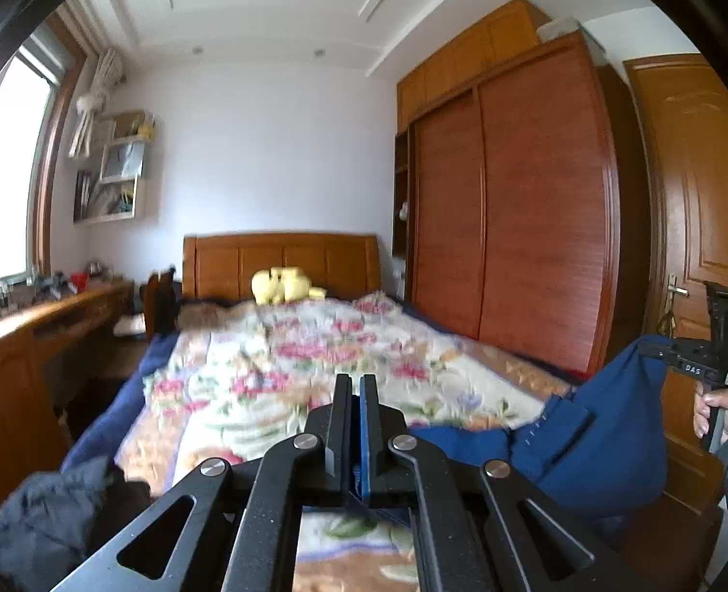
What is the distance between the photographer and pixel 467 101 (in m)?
1.353

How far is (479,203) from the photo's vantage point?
1377 millimetres

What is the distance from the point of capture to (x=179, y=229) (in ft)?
5.866

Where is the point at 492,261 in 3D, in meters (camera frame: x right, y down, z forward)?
(0.605, -0.166, 1.318)

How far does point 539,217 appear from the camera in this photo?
1.044 meters

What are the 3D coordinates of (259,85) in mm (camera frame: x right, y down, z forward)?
(-804, -1664, 1814)

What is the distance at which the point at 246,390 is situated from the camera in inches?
32.50

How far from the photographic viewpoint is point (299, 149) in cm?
202.3

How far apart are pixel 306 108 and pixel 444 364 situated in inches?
82.59

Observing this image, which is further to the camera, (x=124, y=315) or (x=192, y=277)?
(x=192, y=277)

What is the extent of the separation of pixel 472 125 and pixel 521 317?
103.3 cm

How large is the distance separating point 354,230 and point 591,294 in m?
1.762

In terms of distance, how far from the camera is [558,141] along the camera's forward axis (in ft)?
2.923

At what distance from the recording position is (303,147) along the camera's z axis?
2030 mm

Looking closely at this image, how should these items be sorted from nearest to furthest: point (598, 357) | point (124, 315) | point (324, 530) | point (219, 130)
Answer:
point (324, 530) → point (598, 357) → point (124, 315) → point (219, 130)

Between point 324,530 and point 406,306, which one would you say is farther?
point 406,306

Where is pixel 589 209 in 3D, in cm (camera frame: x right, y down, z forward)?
(81.4, -32.0, 82.0)

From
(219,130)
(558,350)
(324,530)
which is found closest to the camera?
(324,530)

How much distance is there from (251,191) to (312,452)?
218.4cm

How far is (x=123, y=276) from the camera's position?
1.653m

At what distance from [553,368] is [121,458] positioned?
4.300ft

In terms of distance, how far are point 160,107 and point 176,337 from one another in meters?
1.786

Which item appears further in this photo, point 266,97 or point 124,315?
point 266,97
